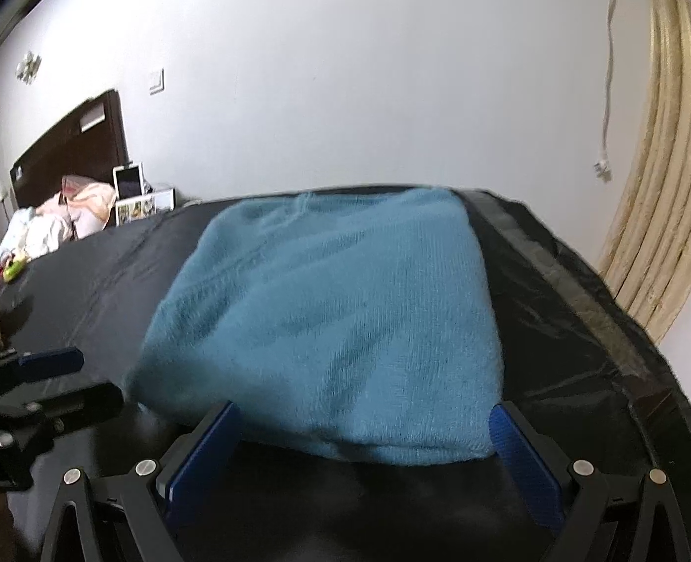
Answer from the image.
Given the surface at (132, 402) and the surface at (411, 538), return the one closer to the camera.
A: the surface at (411, 538)
B: the surface at (132, 402)
Answer: A
Give me the difference in range between the surface at (200, 398) and the surface at (455, 414), the first being farther.
A: 0.07 m
B: 0.04 m
C: 0.02 m
Answer: C
Estimate the camera's range to the surface at (377, 395).
A: 0.08 m
B: 0.14 m
Answer: B
dist the surface at (200, 398) to the surface at (132, 402)?
A: 0.04 m
B: 0.08 m
C: 0.02 m
Answer: B
